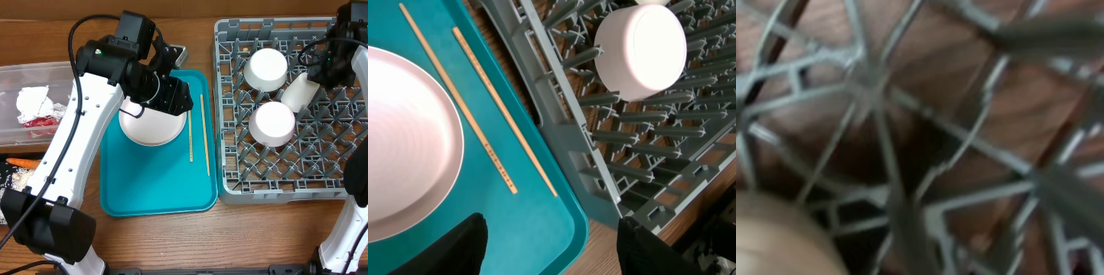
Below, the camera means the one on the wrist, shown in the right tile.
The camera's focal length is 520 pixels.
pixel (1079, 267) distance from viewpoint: 8.1 inches
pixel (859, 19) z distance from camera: 7.1 inches
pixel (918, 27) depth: 7.5 inches
